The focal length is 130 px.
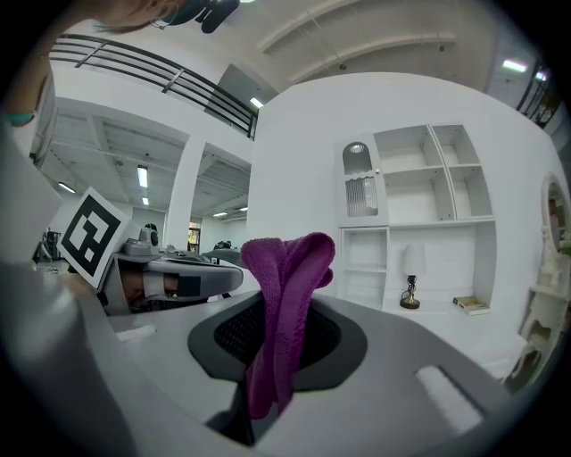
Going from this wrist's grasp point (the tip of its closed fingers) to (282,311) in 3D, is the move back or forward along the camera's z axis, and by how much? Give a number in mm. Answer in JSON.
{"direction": "back", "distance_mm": 30}

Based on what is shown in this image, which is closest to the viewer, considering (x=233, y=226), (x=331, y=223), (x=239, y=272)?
(x=239, y=272)

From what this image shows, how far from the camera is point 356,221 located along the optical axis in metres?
0.756

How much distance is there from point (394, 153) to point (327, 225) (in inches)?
31.94

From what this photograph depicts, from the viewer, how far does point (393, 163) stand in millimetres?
817

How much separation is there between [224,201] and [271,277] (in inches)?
192.18

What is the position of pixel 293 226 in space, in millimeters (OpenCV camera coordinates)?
(100, 18, 1352)

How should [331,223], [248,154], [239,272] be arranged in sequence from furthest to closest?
[248,154] → [331,223] → [239,272]

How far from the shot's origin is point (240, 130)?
2.102 m

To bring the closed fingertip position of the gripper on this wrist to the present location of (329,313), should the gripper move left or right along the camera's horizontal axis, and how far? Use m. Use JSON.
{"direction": "right", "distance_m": 0.034}

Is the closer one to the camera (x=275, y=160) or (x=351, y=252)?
(x=351, y=252)

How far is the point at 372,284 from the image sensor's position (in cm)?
84.7

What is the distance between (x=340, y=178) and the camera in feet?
2.774

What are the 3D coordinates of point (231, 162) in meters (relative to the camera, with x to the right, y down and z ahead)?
(-0.813, -0.968, 1.906)

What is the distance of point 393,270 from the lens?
30.36 inches

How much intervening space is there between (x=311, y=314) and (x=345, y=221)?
0.810m

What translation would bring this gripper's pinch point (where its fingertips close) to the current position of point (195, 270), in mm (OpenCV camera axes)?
(-75, -10, 2)

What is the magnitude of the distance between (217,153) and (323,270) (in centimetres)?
213.2

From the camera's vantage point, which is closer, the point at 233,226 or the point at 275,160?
the point at 275,160

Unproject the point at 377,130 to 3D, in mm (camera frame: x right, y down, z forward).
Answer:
(652, -652, 713)

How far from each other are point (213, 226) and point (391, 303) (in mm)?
5785

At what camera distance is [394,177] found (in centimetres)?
69.3

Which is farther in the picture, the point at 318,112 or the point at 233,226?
the point at 233,226

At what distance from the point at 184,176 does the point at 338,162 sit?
4.968 feet

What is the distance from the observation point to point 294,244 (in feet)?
0.315

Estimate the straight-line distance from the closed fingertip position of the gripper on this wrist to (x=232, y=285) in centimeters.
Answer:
6.1

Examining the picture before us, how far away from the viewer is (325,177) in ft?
3.921
